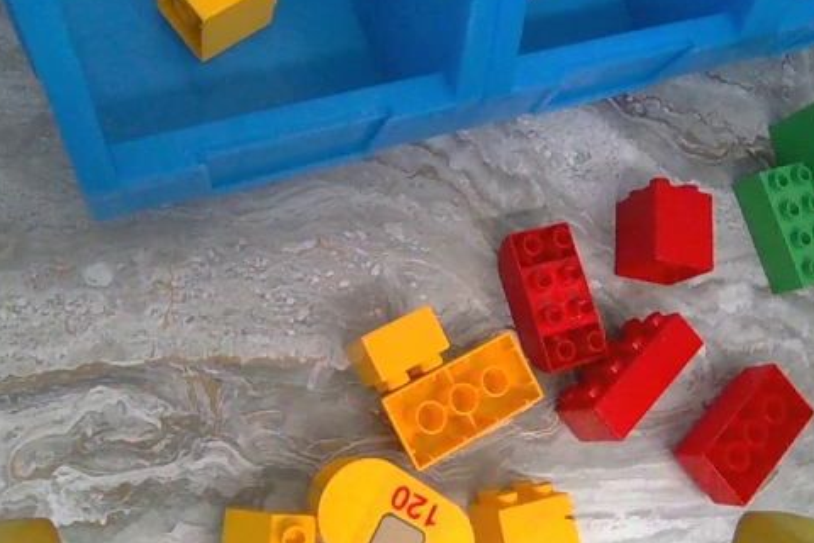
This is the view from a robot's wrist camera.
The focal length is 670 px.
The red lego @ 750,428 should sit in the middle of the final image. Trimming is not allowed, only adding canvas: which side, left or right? right
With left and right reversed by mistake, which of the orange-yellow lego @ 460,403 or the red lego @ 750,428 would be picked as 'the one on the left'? the red lego
